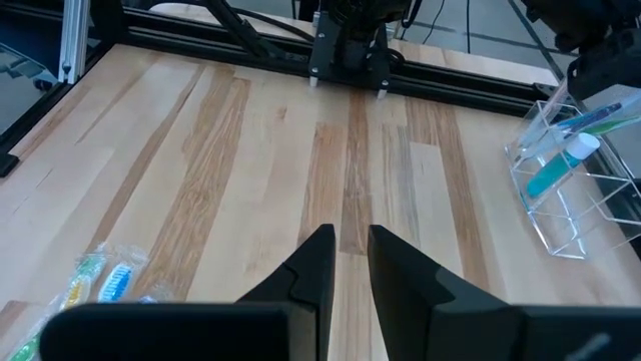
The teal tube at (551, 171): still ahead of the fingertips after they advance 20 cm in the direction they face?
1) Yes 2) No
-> 1) Yes
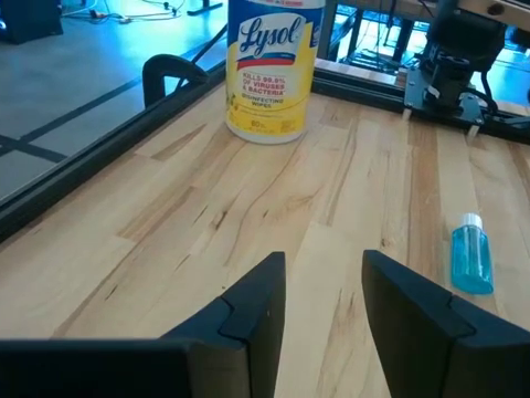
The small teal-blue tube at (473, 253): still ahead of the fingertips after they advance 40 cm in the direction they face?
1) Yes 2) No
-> 2) No
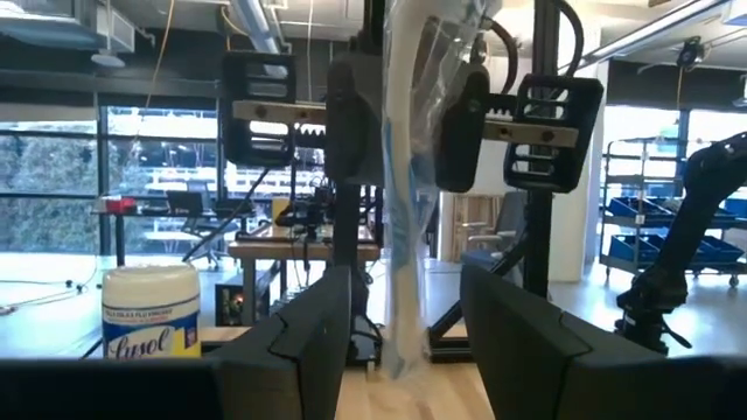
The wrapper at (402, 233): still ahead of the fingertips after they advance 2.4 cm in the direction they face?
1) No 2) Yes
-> 1) No
